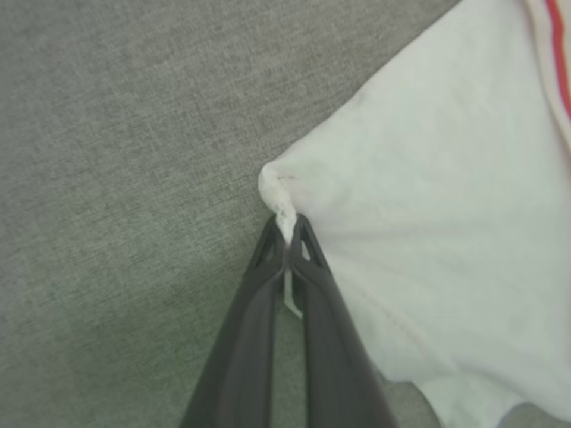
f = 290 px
Prompt: Estimate the distance from the camera to the point at (431, 207). Tell me briefly.
Response: Maybe 94 millimeters.

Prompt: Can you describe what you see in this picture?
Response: My dark gripper's jaws are closed on the edge of a white cloth, which has a red stripe near the upper right and lies on a grey woven surface.

Prompt: From this vantage point, how far off is the surface at (52, 62)? Tell me briefly.
Response: About 83 millimeters.

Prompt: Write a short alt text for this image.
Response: A robot gripper pinching a white cloth on a grey fabric surface.

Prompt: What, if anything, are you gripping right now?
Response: The edge of a white cloth

